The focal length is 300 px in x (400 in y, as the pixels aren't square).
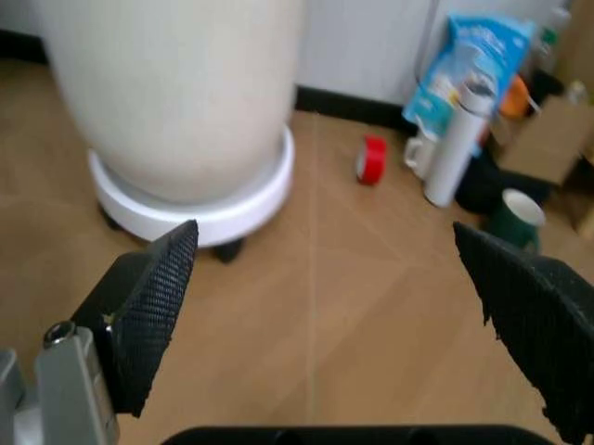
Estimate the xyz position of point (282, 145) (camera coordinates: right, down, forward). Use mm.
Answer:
(-20, -122, 628)

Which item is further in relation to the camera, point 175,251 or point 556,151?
point 556,151

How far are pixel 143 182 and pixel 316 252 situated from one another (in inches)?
13.15

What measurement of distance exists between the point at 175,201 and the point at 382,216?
457mm

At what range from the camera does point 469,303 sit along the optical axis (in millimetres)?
593

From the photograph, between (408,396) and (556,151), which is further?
(556,151)

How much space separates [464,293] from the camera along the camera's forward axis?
0.606 metres

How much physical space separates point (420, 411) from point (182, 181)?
45.2cm

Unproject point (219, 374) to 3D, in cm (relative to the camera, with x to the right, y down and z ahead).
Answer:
(-11.1, 17.4, 45.9)

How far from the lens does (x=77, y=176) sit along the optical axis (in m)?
0.671

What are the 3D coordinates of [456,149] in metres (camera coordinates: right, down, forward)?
(0.372, -0.125, 0.676)

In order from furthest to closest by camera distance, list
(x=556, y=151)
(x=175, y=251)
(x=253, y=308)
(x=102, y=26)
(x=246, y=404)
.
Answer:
(x=556, y=151) → (x=253, y=308) → (x=246, y=404) → (x=102, y=26) → (x=175, y=251)

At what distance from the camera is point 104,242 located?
576 mm

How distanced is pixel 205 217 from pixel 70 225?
1.025ft

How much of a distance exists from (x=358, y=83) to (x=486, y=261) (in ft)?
2.866

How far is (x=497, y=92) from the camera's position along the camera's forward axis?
703 mm

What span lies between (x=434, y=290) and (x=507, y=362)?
5.84 inches

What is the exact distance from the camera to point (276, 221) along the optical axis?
65.6 cm

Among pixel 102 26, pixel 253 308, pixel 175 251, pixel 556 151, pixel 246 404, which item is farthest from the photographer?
pixel 556 151

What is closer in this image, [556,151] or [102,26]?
[102,26]

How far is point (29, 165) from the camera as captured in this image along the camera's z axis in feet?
2.207

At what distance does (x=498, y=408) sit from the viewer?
18.87 inches

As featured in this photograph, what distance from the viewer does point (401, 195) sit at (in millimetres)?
760
